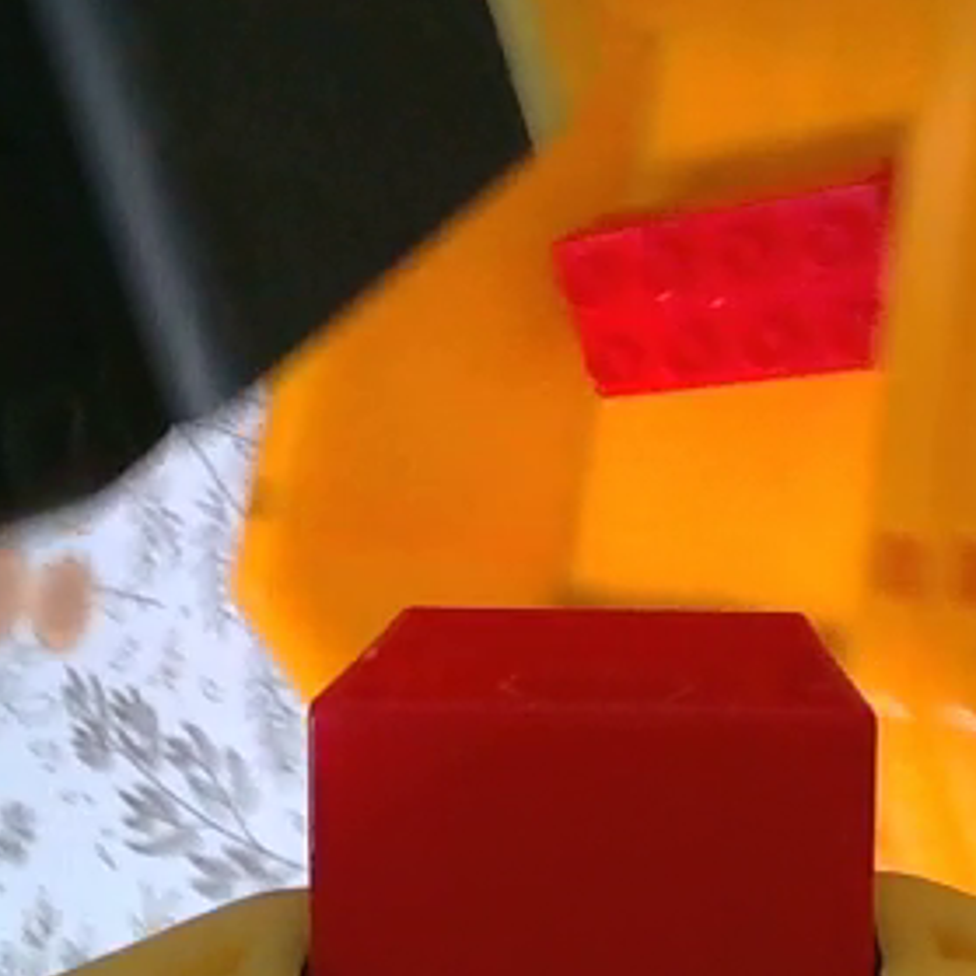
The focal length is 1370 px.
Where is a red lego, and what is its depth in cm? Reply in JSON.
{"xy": [596, 946], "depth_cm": 7.6}
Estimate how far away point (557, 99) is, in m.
0.113
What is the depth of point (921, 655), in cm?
15.1
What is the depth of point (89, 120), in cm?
9.4
